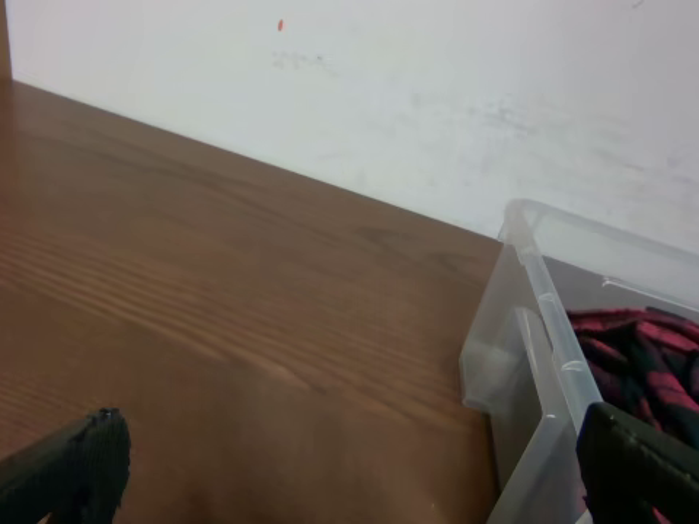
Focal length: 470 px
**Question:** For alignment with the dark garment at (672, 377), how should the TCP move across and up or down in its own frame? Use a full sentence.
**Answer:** Move the gripper 0.186 m to the right and 0.103 m down.

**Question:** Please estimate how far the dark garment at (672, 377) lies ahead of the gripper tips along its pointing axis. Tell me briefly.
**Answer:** Around 0.139 m forward.

